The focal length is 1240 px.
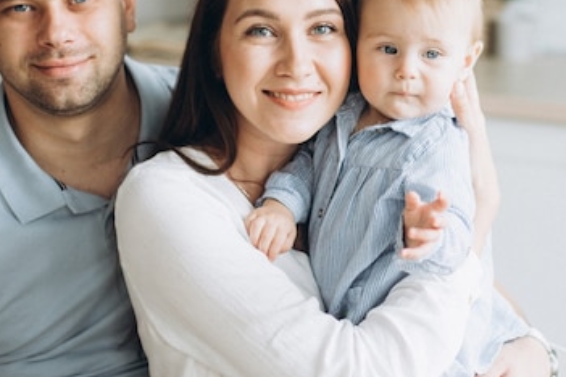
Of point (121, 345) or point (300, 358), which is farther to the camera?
point (121, 345)

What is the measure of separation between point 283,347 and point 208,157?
0.35m

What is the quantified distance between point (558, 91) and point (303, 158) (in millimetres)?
1528

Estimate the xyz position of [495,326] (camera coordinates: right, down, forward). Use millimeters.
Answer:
(322, 208, 1875)

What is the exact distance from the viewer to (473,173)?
6.22 ft

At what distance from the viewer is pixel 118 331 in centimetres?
195

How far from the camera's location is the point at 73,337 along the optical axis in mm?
1943

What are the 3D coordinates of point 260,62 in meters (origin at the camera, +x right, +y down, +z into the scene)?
(-0.03, -0.17, 1.69)

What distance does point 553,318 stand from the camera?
3.18 metres

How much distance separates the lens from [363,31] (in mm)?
1716

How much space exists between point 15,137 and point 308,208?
511 mm

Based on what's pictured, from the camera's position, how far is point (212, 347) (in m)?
1.60

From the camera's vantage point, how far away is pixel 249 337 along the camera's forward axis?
1.55 m

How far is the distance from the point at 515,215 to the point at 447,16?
155 cm

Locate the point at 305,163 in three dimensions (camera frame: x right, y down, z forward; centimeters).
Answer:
(3, -4, 179)

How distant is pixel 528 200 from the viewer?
3124 mm

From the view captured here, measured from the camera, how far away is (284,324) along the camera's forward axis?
5.06ft

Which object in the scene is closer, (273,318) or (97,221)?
(273,318)

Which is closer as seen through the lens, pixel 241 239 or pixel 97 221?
pixel 241 239

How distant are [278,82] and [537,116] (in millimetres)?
1500

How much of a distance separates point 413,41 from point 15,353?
2.62 feet
